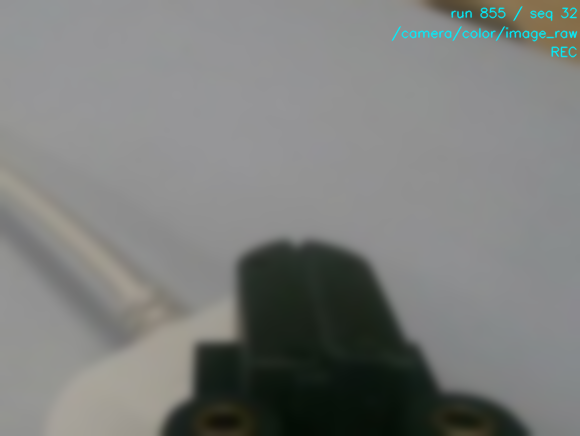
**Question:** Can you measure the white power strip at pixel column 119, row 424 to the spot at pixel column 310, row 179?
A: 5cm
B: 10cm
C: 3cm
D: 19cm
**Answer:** B: 10cm

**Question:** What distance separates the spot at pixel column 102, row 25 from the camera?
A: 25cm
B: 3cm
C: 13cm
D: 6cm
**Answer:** A: 25cm

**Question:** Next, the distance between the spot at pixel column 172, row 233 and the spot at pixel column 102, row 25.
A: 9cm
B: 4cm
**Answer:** A: 9cm

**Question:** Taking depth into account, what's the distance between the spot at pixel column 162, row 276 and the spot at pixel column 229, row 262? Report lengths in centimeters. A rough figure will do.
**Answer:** 2cm

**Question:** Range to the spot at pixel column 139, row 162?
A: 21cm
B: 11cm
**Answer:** A: 21cm

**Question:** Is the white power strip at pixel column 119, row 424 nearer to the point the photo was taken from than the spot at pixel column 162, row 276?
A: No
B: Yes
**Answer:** B: Yes

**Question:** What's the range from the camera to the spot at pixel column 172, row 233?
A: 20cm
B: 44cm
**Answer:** A: 20cm

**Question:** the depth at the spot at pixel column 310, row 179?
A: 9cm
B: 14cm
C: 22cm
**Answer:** C: 22cm

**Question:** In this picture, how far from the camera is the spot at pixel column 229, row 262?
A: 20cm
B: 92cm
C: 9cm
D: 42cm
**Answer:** A: 20cm

